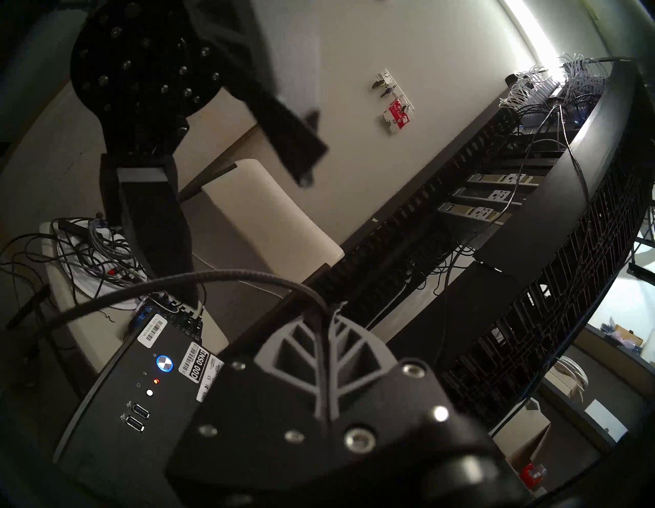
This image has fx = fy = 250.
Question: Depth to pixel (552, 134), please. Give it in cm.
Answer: 73.3 centimetres.

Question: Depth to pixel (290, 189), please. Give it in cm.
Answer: 104.3 centimetres.

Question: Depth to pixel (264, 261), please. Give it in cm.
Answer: 77.0 centimetres.

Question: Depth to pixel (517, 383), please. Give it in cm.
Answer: 46.6 centimetres.

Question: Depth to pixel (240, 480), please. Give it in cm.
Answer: 4.1 centimetres.

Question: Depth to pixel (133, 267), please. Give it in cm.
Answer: 54.6 centimetres.

